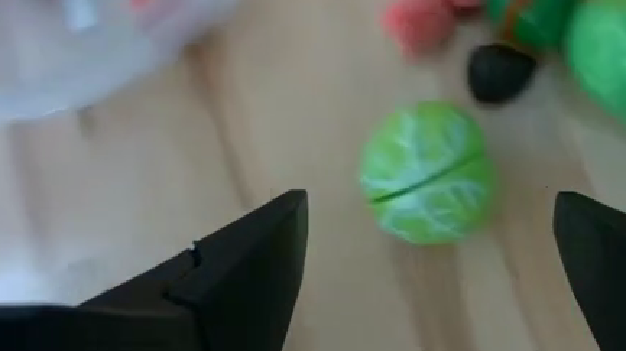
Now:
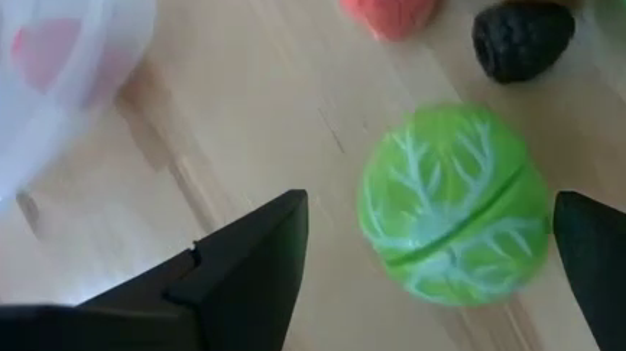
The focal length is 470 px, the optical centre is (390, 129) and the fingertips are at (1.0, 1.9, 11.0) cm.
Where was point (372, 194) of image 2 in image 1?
[378, 149]
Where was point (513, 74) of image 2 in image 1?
[488, 94]
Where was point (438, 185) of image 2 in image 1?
[425, 148]
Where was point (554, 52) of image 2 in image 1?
[517, 85]
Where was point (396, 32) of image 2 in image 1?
[415, 50]
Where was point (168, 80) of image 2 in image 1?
[231, 47]
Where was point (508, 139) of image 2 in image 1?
[476, 133]
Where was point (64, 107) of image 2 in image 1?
[156, 46]
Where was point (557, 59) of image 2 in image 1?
[519, 93]
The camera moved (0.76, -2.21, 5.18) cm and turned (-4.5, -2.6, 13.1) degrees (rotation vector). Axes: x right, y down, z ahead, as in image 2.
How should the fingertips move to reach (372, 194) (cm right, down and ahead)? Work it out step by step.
In image 1: (378, 149)
Lens distortion: small
With the camera's turn undone = (378, 149) rotated by (4.5, 2.6, -13.1) degrees = (400, 112)
Shift in y = 112 - 194 = -82 px
Pixels from centre = 112 - 129 = -17 px
Depth = (focal length × move down - pixels from centre × move ahead) / shift = (470 × (-2.21) - (-17) × 5.18) / (-82) = (-1038.7 - (-88.06)) / (-82) = -950.64 / (-82) = 11.6 cm
Right of the camera = (x - centre x) × depth / focal length = (372 - 390) × 11.6 / 470 = -0.4 cm
Down from the camera = (y - centre y) × depth / focal length = (194 - 129) × 11.6 / 470 = 1.6 cm
Offset = (right, down, depth) - fingertips = (-0.4, 1.6, 11.6) - (1.0, 1.9, 11.0) = (-1.4, -0.3, 0.6) cm
Between the fingers? maybe
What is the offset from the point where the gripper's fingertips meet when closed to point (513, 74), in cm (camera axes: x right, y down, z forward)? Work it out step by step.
In image 1: (488, 94)
Lens distortion: small
With the camera's turn undone = (488, 94) rotated by (4.5, 2.6, -13.1) degrees = (496, 32)
Shift in y = 32 - 74 = -42 px
Pixels from centre = 32 - 129 = -97 px
Depth = (focal length × move down - pixels from centre × move ahead) / shift = (470 × (-2.21) - (-97) × 5.18) / (-42) = (-1038.7 - (-502.46)) / (-42) = -536.24 / (-42) = 12.8 cm
Right of the camera = (x - centre x) × depth / focal length = (513 - 390) × 12.8 / 470 = 3.3 cm
Down from the camera = (y - centre y) × depth / focal length = (74 - 129) × 12.8 / 470 = -1.5 cm
Offset = (right, down, depth) - fingertips = (3.3, -1.5, 12.8) - (1.0, 1.9, 11.0) = (2.3, -3.4, 1.8) cm
Between the fingers? no
